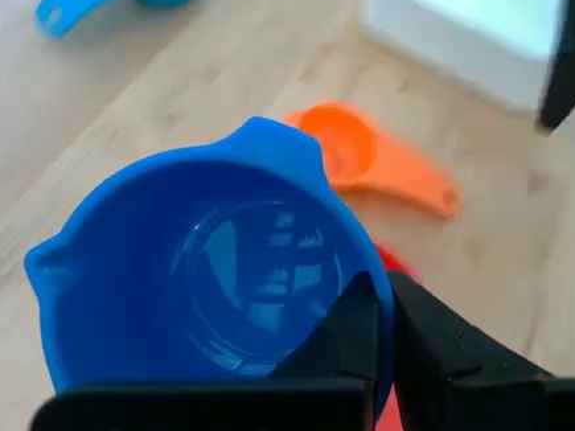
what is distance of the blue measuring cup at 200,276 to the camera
around 13.5 centimetres
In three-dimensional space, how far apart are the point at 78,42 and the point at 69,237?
around 28.8 centimetres
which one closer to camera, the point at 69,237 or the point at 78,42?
the point at 69,237
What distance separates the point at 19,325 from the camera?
around 25.0 centimetres
